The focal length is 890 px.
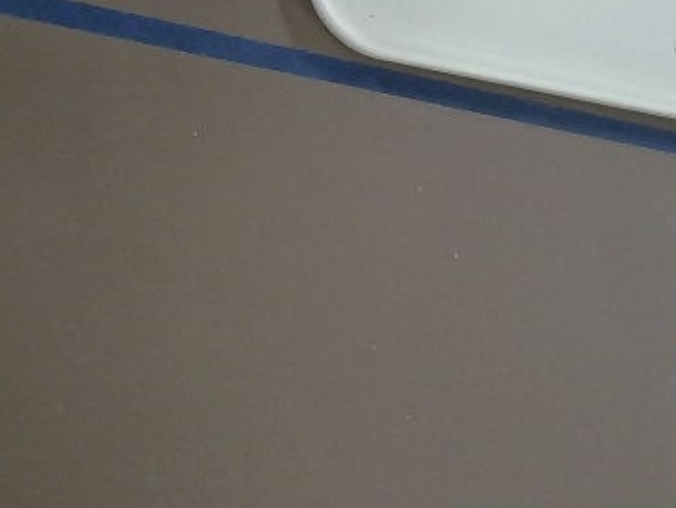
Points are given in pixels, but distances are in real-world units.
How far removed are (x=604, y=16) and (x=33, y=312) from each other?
0.834 feet

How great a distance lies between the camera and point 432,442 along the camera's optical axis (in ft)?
1.154

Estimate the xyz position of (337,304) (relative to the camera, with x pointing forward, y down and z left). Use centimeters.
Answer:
(34.0, 1.9, 0.0)

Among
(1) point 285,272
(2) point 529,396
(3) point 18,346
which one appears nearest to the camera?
(3) point 18,346

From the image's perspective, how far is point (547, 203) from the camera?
1.194ft

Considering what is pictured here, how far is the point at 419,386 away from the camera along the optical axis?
0.350 m

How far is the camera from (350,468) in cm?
34.3

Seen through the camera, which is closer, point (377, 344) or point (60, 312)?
point (60, 312)

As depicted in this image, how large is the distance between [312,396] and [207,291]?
5.6cm

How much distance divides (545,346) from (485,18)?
137 mm

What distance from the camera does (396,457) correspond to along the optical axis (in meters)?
0.348

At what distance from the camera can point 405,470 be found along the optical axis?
34.9cm

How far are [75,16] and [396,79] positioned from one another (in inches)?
4.72

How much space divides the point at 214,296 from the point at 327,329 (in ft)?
0.145

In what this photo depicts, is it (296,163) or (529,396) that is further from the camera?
(529,396)

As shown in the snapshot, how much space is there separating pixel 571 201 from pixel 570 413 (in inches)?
3.47

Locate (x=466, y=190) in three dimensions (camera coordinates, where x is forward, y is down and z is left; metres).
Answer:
(0.354, -0.026, -0.052)

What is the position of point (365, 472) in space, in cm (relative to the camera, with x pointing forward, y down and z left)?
(34.5, 8.3, -1.1)

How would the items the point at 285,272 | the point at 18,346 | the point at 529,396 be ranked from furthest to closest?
the point at 529,396 > the point at 285,272 > the point at 18,346

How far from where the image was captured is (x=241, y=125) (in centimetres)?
32.9

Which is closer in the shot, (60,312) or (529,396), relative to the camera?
(60,312)

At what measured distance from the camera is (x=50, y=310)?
314mm

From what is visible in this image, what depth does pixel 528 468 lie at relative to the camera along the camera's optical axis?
36.3cm
